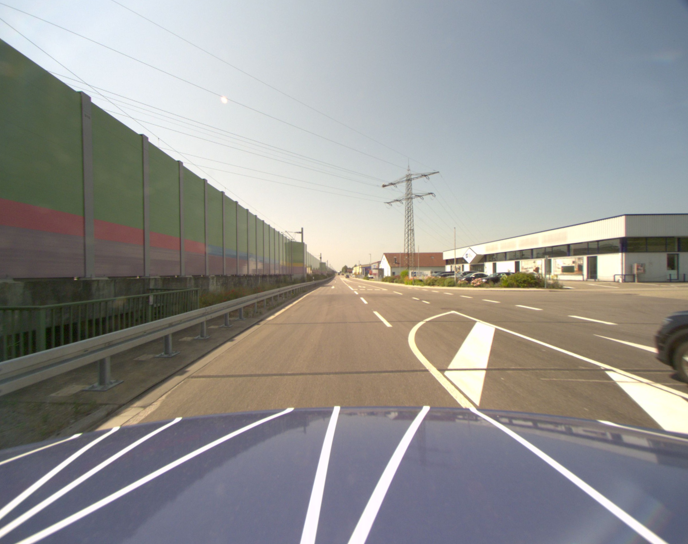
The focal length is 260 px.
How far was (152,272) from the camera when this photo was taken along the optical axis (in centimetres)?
883

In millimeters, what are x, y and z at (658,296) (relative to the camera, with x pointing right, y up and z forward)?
(18451, -1439, 16089)

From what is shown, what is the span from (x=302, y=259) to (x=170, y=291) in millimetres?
29240

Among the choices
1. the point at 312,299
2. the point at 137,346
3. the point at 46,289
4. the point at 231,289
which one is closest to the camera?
the point at 137,346

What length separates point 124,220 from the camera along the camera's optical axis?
25.3 feet

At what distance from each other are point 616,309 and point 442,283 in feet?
61.6

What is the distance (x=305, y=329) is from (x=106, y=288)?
209 inches

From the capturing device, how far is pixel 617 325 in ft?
27.0

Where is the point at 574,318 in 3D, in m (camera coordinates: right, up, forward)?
(7.89, -1.59, 9.29)

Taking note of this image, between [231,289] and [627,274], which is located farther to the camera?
[627,274]

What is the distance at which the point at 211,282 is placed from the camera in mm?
12393

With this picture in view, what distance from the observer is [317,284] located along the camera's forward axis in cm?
3921

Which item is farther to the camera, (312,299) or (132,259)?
(312,299)

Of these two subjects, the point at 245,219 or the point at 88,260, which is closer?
the point at 88,260

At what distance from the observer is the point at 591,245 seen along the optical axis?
3784 centimetres

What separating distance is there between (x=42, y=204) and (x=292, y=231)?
4405cm

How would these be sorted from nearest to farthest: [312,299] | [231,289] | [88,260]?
[88,260], [231,289], [312,299]

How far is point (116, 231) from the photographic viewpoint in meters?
7.39

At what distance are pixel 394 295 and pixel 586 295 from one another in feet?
38.0

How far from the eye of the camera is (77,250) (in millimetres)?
6243

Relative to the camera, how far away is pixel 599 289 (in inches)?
843

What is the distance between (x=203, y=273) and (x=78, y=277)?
19.5ft

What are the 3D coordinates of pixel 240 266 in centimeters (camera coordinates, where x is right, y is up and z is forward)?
(-676, 37, 1693)
